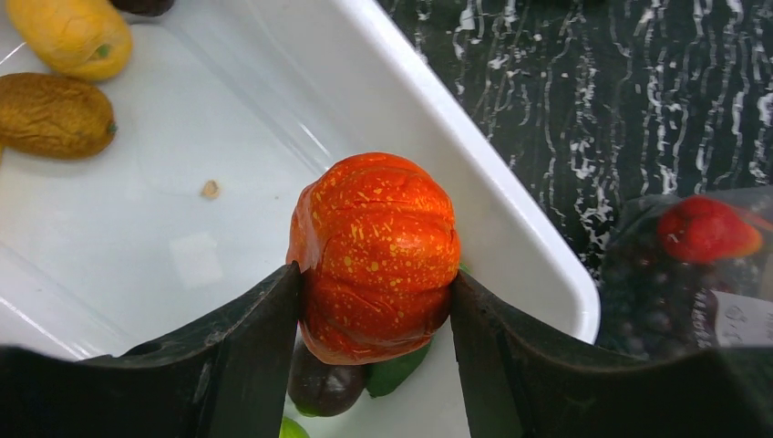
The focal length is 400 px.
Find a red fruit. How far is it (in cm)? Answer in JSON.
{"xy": [706, 234], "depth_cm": 33.1}
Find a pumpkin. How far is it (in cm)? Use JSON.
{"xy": [374, 250], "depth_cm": 11.6}
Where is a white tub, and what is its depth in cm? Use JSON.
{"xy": [264, 88], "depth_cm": 31.0}
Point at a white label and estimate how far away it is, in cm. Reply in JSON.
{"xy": [745, 312], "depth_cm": 28.1}
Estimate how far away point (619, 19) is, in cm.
41.5
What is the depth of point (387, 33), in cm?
19.1
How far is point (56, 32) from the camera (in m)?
0.22
